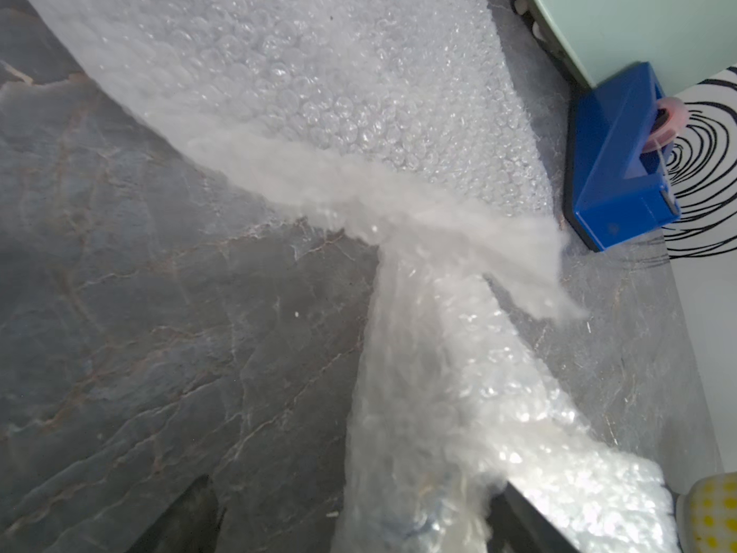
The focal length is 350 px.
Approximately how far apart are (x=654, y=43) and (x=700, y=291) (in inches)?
14.66

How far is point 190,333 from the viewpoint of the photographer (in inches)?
4.27

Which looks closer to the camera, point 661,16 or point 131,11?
point 131,11

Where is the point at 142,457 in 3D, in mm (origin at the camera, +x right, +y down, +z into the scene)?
(-64, 48, 95)

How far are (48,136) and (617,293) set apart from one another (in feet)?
1.370

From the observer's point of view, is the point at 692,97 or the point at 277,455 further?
the point at 692,97

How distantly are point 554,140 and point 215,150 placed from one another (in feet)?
0.985

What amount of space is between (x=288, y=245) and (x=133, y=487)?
8.5cm

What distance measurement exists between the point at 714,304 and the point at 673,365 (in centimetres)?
15.7

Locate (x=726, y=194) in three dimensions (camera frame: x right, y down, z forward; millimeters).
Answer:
(498, -107, 529)

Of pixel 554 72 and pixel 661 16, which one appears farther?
pixel 554 72

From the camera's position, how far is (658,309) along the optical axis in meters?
0.438

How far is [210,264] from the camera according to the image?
4.55 inches

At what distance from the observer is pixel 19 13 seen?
9.3cm

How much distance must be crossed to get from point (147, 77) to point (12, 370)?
0.087 meters

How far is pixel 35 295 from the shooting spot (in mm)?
86

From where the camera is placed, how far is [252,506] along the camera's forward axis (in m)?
0.111

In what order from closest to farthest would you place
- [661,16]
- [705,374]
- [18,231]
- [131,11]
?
[18,231] → [131,11] → [661,16] → [705,374]

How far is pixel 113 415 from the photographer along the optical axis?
3.63 inches

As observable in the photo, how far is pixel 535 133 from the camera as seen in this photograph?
0.296m

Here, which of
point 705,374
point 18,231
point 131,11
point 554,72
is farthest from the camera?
point 705,374

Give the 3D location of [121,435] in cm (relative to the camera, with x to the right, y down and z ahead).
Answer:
(-6.8, 4.1, 9.3)

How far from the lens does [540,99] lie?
0.315 m
